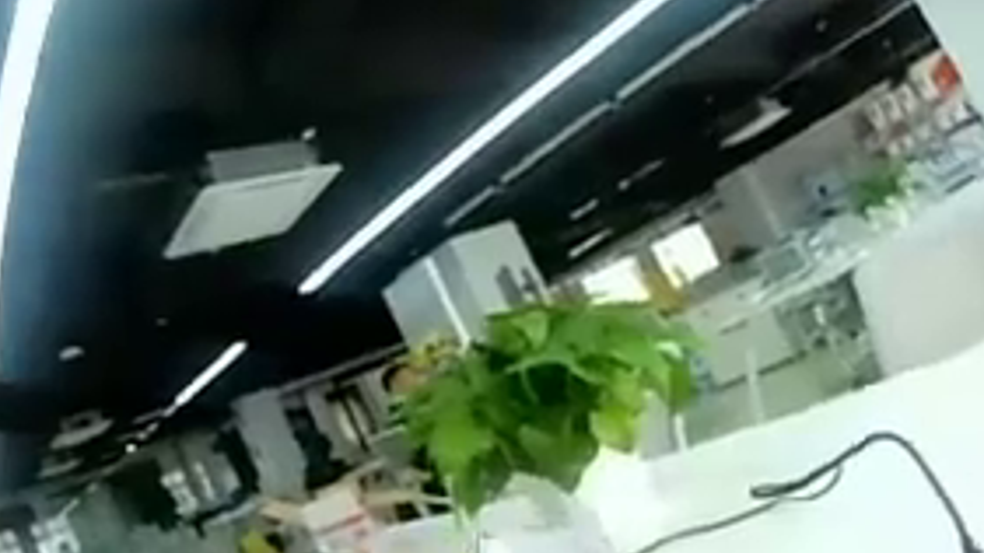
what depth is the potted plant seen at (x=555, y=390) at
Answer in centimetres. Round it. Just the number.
79
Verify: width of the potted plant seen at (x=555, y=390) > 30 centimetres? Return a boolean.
False
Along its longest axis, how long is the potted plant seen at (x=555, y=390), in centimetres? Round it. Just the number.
32
